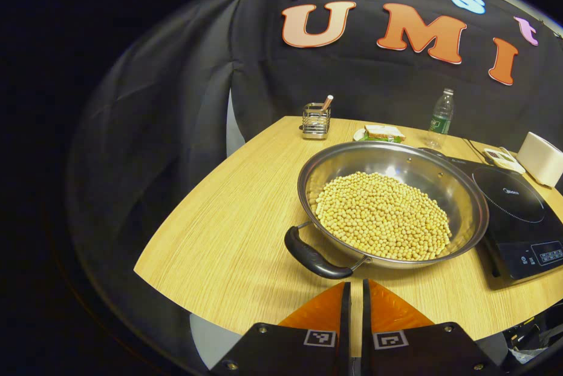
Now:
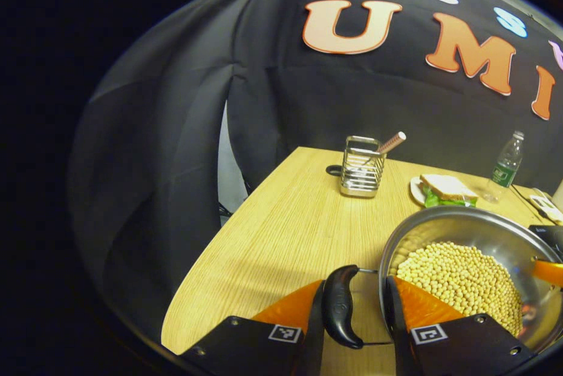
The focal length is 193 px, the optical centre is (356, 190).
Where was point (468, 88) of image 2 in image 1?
[418, 61]
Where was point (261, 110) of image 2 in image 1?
[257, 93]
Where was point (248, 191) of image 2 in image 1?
hidden
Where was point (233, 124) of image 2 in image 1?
[237, 105]
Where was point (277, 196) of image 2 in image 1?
[262, 143]
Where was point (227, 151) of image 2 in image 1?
[233, 125]
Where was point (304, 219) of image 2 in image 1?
[274, 152]
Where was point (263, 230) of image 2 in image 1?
[250, 157]
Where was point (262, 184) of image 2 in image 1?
[254, 139]
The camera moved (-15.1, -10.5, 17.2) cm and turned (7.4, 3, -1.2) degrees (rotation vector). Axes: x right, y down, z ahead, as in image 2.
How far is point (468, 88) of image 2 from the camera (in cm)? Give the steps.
Same point in image 1: (418, 61)
Lens distortion: too large to triangulate
Depth by eye ≈ 47.5 cm
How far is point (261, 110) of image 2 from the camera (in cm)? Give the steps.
Same point in image 1: (257, 93)
Lens distortion: too large to triangulate
Depth by eye ≈ 58.1 cm
